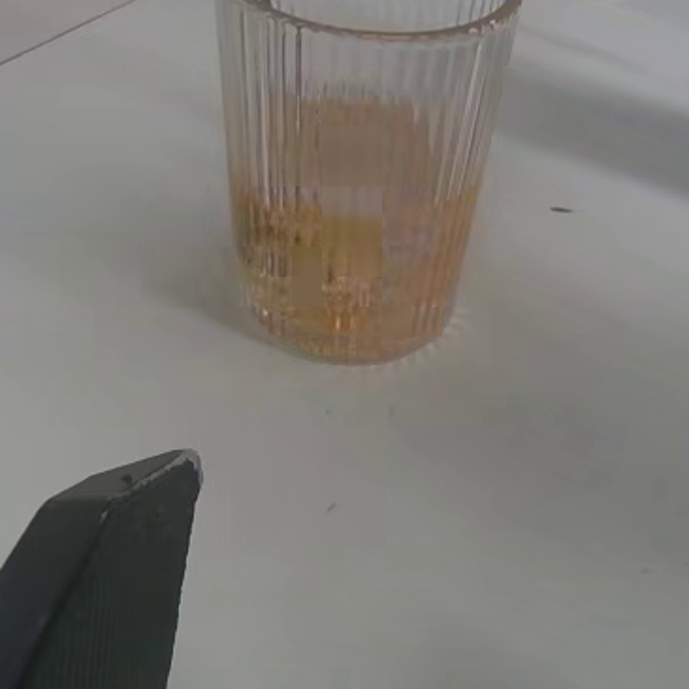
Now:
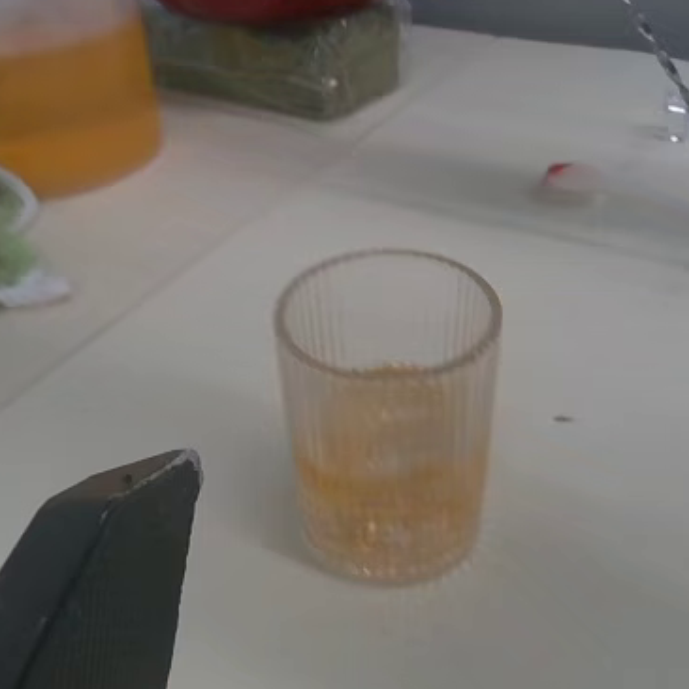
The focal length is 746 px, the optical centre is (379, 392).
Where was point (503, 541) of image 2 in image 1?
[481, 328]
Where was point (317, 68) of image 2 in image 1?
out of view
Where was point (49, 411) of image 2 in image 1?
out of view
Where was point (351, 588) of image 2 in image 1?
[290, 361]
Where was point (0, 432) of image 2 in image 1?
out of view
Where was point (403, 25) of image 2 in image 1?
out of view
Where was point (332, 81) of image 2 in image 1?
out of view
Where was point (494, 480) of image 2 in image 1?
[476, 263]
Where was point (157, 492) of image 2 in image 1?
on the gripper
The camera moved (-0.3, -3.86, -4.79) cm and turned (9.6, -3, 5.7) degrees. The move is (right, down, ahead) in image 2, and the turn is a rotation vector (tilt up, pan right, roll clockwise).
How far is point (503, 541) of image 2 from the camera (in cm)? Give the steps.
Match in image 1: (481, 328)
Lens distortion: small
With the camera's turn undone = (481, 328) rotated by (-9.6, 3, -5.7) degrees = (520, 441)
Parallax in y = 441 - 541 = -100 px
Pixels from centre = 441 - 392 = 49 px
Depth = (focal length * move down - pixels from centre * move ahead) / parallax = (746 * (-3.86) - 49 * (-4.79)) / (-100) = (-2879.56 - (-234.71)) / (-100) = -2644.85 / (-100) = 26.4 cm
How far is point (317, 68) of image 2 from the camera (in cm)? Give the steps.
Match in image 1: out of view, so can't triangulate
Estimated depth ≈ 54.7 cm
